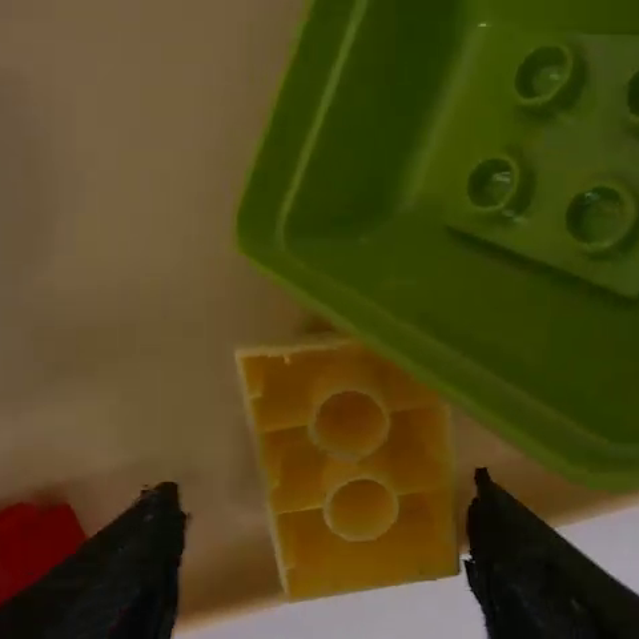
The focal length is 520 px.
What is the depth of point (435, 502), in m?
0.091
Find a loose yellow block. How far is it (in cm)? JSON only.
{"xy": [349, 465], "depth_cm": 8.9}
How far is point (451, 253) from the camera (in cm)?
8.4
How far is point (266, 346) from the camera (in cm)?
8.4
